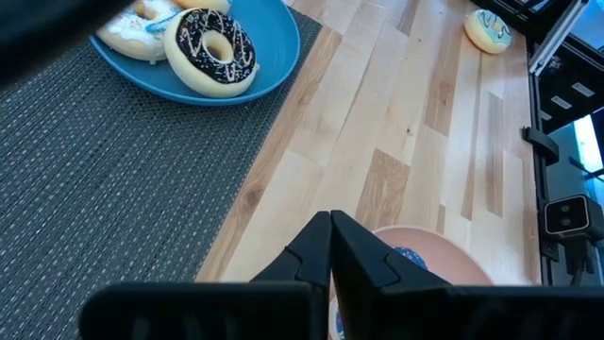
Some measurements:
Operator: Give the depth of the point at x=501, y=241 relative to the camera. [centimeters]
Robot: approx. 34.4 centimeters
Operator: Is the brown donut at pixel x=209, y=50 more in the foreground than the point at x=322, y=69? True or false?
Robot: true
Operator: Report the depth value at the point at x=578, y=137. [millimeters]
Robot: approx. 2167 millimeters
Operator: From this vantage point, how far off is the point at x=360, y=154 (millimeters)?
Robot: approx. 328 millimeters
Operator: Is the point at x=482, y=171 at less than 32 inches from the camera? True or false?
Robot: true
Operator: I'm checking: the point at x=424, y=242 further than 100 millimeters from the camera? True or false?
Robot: true
